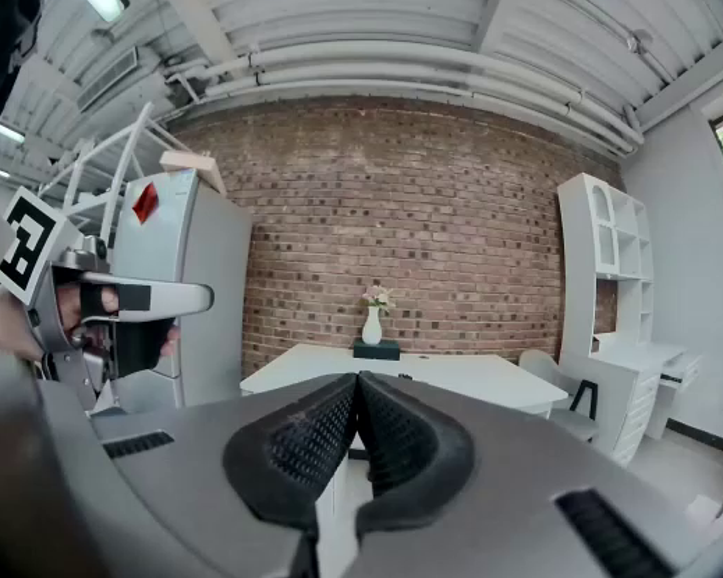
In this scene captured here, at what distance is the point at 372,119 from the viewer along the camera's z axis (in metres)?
1.270

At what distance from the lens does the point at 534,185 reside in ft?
4.001

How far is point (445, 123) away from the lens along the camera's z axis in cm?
124.9

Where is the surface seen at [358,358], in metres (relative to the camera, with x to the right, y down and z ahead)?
(-0.014, 0.373, 1.105)

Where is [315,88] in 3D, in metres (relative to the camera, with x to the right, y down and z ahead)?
(-0.363, -1.586, 1.227)

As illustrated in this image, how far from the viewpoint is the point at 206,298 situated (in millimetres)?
165

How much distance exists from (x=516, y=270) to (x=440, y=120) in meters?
1.234

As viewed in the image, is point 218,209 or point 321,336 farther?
point 321,336

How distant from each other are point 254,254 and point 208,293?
4.245 feet

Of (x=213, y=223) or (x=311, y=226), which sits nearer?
(x=213, y=223)

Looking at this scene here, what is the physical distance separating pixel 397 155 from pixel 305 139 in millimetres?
683

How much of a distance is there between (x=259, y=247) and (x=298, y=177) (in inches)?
21.59

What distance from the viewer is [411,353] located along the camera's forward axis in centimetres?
125.8

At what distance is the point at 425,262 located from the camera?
1255 mm

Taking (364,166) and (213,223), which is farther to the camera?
(364,166)

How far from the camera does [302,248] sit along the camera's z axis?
128.5 cm

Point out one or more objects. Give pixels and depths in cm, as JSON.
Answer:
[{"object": "brick wall", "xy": [438, 231], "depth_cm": 125.3}]

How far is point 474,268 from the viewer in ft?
4.081
